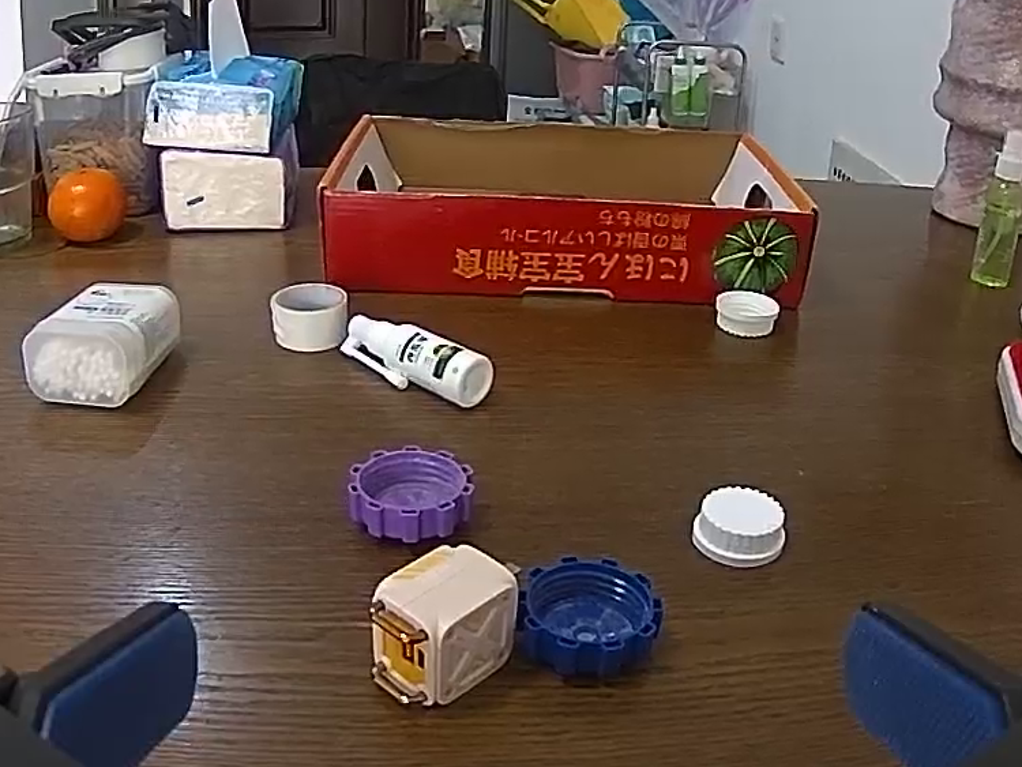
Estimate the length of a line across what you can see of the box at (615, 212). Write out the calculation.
Actual size ≈ 32.0 cm
Edge pixels: (320, 201), (815, 220)
Size in pixels = sqrt((815 - 320)^2 + (220 - 201)^2) = 495 px
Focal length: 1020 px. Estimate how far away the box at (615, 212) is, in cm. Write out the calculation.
Depth = focal length * actual size / size in pixels = 1020 * 32.0 / 495 = 65.9 cm
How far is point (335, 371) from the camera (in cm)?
56.4
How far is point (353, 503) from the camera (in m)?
0.424
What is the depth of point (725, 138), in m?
0.845
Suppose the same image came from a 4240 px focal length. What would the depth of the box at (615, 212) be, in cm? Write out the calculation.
Depth = focal length * actual size / size in pixels = 4240 * 32.0 / 495 = 274.1 cm
